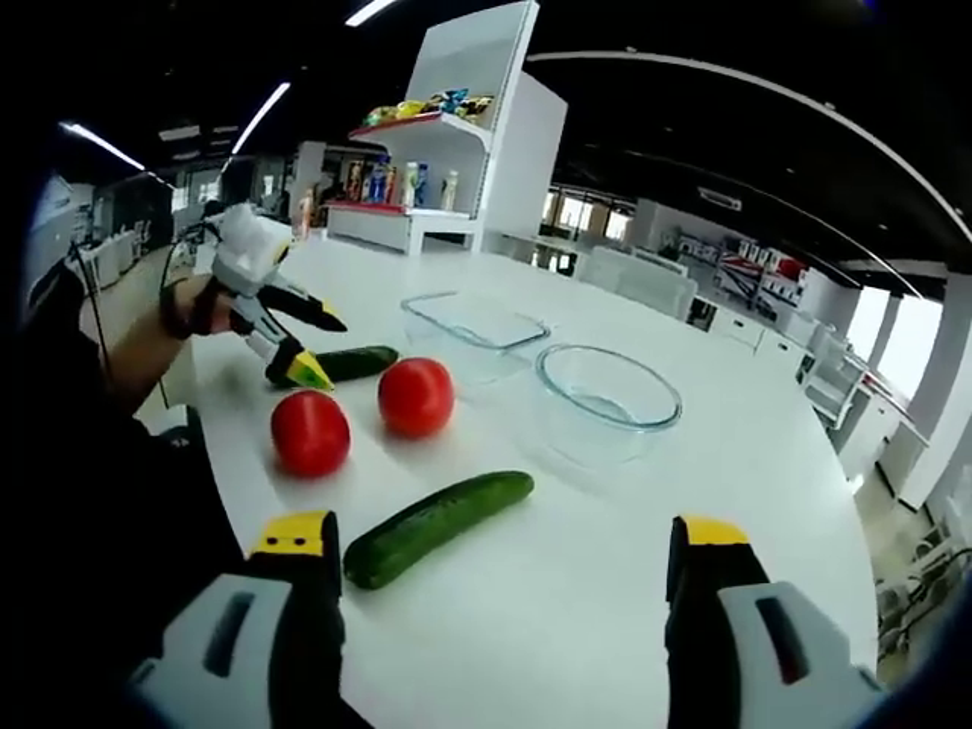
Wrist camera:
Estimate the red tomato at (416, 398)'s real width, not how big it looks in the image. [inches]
Something like 2.7 inches.
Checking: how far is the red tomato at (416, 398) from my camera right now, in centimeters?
It's 26.4 centimeters away.
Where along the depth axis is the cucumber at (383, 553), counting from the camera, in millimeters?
Maybe 154 millimeters.
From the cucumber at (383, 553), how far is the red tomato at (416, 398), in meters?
Close to 0.137 meters.
